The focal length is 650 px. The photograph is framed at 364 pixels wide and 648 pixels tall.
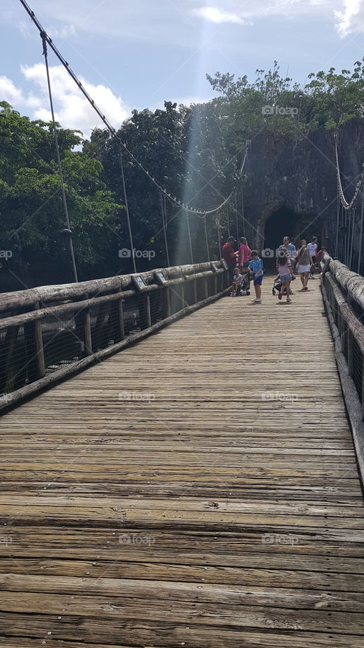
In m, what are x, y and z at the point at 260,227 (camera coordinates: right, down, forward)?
(4.02, -4.91, 33.69)

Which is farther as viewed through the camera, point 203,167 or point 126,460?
point 203,167

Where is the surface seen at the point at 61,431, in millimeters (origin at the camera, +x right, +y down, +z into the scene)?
(-814, 729, 4394)

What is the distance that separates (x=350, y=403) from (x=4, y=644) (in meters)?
2.97

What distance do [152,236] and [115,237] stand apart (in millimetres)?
2233

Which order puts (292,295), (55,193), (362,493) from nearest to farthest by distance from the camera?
1. (362,493)
2. (292,295)
3. (55,193)

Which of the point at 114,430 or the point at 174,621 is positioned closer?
the point at 174,621

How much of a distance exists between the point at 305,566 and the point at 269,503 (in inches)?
24.0

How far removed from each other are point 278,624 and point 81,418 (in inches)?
112

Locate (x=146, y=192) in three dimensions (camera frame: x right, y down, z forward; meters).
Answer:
(-1.62, -5.94, 29.92)

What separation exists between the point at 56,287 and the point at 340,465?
337 cm

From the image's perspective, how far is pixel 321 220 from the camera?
112ft

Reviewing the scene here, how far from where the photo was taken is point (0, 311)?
5099 mm

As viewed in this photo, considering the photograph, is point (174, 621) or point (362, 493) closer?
point (174, 621)

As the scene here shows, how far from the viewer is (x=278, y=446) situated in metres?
3.96

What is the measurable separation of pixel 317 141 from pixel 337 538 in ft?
111

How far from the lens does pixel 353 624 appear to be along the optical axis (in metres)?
2.06

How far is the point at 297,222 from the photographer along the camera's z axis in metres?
35.7

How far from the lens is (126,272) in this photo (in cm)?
3166

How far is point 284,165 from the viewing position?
33907 mm

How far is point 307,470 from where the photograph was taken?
11.5 feet

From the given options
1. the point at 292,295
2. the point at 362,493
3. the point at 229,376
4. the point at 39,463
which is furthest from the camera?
the point at 292,295

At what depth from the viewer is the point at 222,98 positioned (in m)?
45.4
